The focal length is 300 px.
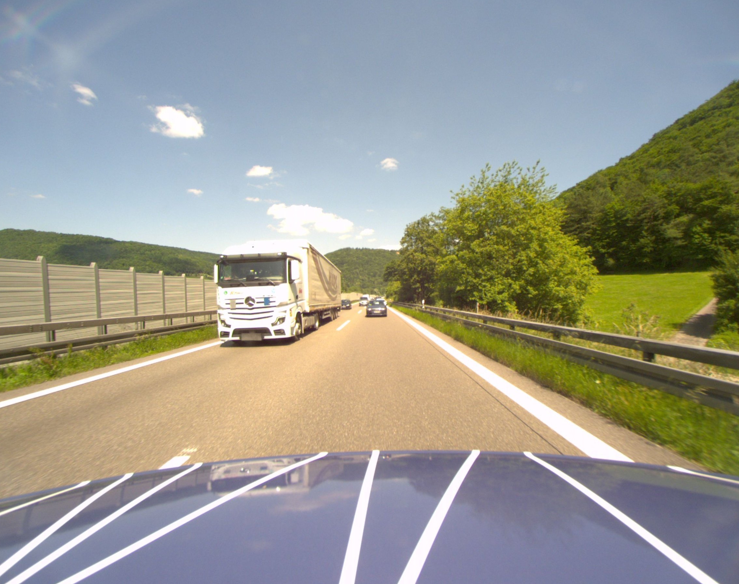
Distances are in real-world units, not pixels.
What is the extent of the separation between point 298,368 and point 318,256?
8731 millimetres

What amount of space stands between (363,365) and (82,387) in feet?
19.2

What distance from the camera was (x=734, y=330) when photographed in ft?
89.2

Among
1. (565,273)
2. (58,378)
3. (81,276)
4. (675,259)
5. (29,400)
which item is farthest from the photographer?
(675,259)

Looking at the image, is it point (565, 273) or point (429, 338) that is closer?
point (429, 338)

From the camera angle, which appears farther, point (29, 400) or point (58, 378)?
point (58, 378)

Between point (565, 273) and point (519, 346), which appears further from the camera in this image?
point (565, 273)

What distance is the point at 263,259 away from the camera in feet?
33.2

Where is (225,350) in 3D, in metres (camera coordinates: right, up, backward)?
(-4.92, -2.02, -10.24)

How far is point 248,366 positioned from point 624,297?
230ft

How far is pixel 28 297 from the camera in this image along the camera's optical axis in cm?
1063

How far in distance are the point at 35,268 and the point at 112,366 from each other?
6.61m

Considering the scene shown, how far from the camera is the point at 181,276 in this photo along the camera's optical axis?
18.8 meters

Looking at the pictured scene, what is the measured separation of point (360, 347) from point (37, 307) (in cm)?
1173

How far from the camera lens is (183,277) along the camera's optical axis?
749 inches

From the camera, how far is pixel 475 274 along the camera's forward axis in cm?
2199

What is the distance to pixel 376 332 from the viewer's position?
45.9 ft

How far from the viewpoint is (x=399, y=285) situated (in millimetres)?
57742

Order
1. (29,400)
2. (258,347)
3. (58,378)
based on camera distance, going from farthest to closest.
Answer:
(258,347) > (58,378) > (29,400)

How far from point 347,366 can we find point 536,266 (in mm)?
16630

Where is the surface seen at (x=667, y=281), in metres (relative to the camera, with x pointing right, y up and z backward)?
(65.98, 2.33, -63.80)

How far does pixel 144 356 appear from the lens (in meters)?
9.16

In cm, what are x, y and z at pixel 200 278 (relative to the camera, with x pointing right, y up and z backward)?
(-1168, 88, -2086)
